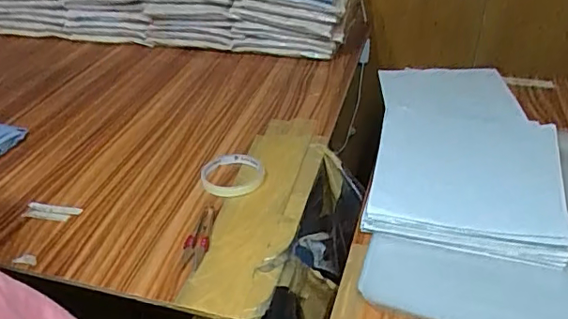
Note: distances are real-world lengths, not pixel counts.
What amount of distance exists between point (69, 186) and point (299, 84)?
47.4cm

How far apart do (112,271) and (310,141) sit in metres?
0.356

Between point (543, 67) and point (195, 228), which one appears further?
point (543, 67)

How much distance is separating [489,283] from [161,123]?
21.60 inches

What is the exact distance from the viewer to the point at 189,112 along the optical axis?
2.934 ft

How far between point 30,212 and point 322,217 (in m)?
0.436

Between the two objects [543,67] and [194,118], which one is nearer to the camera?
[194,118]

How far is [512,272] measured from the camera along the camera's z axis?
1.890ft

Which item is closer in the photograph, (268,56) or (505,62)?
(268,56)

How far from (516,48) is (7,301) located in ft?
4.241

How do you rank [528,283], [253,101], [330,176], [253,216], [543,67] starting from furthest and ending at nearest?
1. [543,67]
2. [253,101]
3. [330,176]
4. [253,216]
5. [528,283]

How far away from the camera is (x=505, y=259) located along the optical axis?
57.7 cm

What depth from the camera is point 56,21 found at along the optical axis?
46.46 inches

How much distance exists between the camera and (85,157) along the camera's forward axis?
786 mm

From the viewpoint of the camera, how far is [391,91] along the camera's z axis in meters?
0.892

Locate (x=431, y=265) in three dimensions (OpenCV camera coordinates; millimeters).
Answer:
(162, 119, 597)

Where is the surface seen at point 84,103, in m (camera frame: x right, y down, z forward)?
(-0.388, -0.109, 0.988)

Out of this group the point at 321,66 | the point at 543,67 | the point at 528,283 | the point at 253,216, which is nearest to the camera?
the point at 528,283

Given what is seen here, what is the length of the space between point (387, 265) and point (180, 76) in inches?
22.58

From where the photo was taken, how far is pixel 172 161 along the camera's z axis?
754 millimetres

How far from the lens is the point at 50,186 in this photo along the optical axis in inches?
28.01

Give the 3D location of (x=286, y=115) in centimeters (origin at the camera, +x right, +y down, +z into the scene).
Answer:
(0.3, -7.4, 90.3)

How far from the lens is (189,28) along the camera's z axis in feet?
3.634
